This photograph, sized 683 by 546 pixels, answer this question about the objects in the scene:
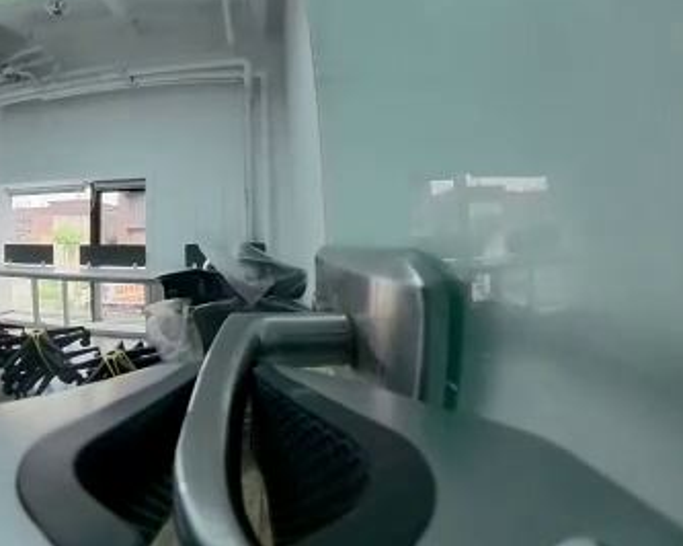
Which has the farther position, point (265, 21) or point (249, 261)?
point (265, 21)

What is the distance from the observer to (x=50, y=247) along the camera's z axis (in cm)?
247.0

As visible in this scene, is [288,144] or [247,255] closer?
[247,255]

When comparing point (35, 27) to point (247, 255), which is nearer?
point (247, 255)

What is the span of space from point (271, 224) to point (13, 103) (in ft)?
12.49

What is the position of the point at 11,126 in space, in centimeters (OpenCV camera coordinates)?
(-401.0, -172.8, 213.8)

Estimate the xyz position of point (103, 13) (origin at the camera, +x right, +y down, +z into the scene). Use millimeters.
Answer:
(-2435, -2860, 1982)

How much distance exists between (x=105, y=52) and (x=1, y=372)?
11.694 feet

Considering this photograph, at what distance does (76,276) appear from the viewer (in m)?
2.35

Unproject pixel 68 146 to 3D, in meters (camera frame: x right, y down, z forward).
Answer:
(-3.087, -1.400, 2.466)

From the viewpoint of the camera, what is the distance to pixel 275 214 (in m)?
3.12

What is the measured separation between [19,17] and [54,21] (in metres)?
0.44

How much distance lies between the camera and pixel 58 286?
2.61m

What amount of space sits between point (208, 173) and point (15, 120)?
110.54 inches

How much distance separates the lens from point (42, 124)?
229.5 cm

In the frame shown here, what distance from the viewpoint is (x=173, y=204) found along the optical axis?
113.21 inches

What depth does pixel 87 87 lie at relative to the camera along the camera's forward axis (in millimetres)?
2217

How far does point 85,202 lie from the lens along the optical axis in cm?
274.1

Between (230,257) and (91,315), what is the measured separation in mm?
3014

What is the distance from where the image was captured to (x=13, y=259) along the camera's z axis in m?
2.34

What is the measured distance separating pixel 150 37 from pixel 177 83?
2.332 ft
